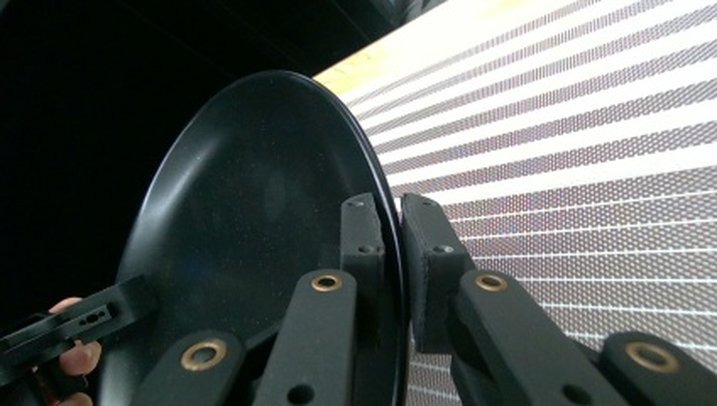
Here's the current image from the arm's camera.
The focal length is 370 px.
<question>How far into the scene is the point at (381, 66), counting from the camera?
Options: 0.366m | 0.630m</question>
<answer>0.366m</answer>
<question>So how far is the point at (623, 110) from the point at (477, 334)?
Options: 0.392m | 0.191m</question>
<answer>0.191m</answer>
<question>Compare the depth of the point at (477, 210) and the point at (477, 334). Which is farther?
Options: the point at (477, 210) | the point at (477, 334)</question>
<answer>the point at (477, 210)</answer>
<question>Using depth, how far is the point at (237, 286) from the point at (477, 210)?
Options: 0.146m | 0.068m</question>
<answer>0.146m</answer>
<question>For my depth test, please say which of the point at (164, 286) and the point at (36, 227) is the farther object.
Options: the point at (36, 227) | the point at (164, 286)</question>
<answer>the point at (36, 227)</answer>
<question>The point at (237, 286): less than 0.09m from camera?
Options: Yes | No</question>
<answer>No</answer>
<question>Can you tell how far the point at (623, 110) is from the camera?
Options: 0.390m | 0.095m | 0.192m</question>
<answer>0.192m</answer>
<question>What distance is there between the point at (36, 227) and the point at (381, 66)?
Options: 0.189m | 0.336m | 1.061m | 0.597m</question>
<answer>1.061m</answer>
